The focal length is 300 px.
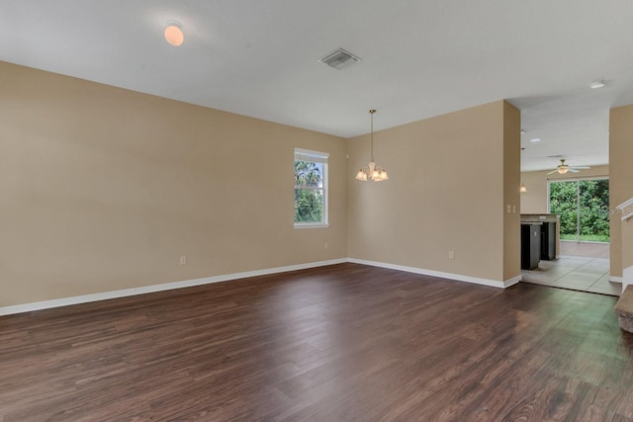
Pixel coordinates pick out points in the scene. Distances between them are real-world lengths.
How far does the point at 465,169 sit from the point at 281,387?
4391 mm

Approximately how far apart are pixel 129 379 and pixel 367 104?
4366mm

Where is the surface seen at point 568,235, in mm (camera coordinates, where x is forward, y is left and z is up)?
(11188, -9413, -925)

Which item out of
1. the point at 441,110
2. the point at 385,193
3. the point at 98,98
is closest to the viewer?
the point at 98,98

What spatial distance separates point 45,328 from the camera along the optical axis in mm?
2992

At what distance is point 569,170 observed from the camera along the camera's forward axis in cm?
895

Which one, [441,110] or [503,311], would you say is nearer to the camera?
[503,311]

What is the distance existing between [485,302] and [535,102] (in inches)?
123

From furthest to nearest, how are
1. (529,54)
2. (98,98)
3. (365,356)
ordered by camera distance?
(98,98) → (529,54) → (365,356)

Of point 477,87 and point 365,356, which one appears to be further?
point 477,87

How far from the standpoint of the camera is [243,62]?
132 inches

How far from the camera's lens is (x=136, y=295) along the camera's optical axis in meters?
4.12

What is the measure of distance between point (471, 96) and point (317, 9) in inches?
115

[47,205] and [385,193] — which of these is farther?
[385,193]

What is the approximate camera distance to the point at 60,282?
145 inches

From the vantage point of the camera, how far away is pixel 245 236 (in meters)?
5.28

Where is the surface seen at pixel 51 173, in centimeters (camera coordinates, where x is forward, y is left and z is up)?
(365, 323, 46)

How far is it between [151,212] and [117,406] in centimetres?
302

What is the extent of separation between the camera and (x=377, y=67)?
3447mm

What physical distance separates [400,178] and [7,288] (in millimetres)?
5907

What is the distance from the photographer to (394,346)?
8.53 feet

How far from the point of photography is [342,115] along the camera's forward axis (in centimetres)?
520

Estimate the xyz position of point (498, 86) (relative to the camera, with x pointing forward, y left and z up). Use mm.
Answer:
(3951, -2410, 1646)
